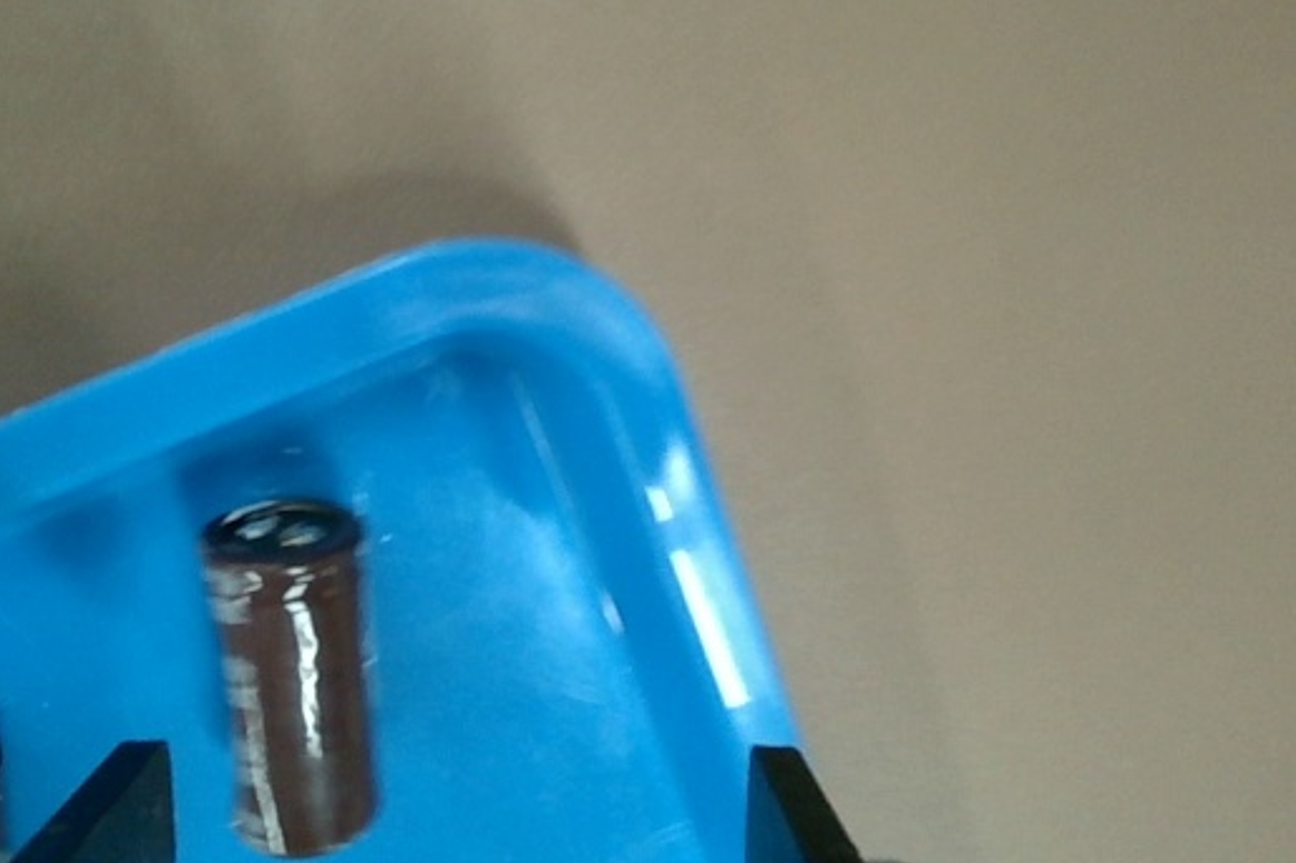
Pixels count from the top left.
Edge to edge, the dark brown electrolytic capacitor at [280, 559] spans 0.024 meters.
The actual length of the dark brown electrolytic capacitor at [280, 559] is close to 0.067 meters.
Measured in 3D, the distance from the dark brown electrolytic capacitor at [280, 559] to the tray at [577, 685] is 0.078 meters.
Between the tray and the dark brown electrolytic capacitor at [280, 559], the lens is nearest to the dark brown electrolytic capacitor.
